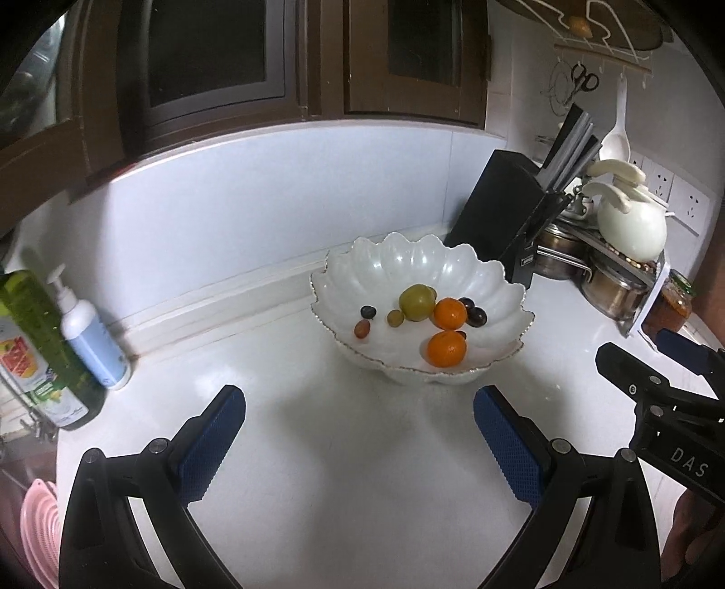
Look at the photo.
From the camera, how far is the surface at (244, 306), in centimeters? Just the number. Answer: 38.6
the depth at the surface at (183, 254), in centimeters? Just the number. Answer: 30.8
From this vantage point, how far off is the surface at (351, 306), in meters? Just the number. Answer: 0.386
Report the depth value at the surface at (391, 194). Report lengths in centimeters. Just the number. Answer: 42.4
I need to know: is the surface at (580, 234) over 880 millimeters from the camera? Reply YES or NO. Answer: NO.
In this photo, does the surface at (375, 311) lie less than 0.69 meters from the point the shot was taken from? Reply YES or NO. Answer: YES.
